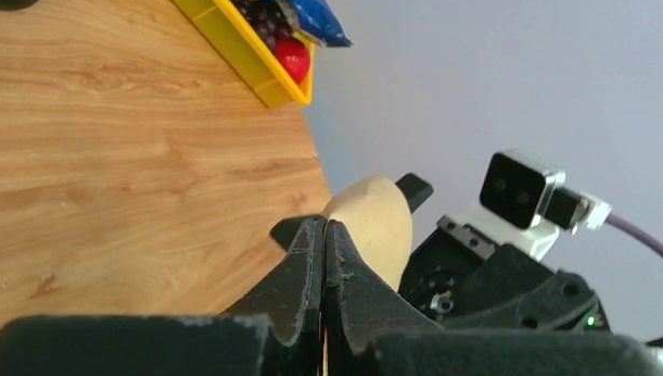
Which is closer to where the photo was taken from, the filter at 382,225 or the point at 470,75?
The filter at 382,225.
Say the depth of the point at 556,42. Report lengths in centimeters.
68.5 cm.
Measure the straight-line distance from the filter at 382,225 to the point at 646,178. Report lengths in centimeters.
63.9 cm.
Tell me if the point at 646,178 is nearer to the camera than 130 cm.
Yes.
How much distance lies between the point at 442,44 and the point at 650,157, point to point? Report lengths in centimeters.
34.2 cm.
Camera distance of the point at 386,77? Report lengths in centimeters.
78.5 cm.
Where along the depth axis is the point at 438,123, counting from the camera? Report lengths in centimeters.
76.2 cm.
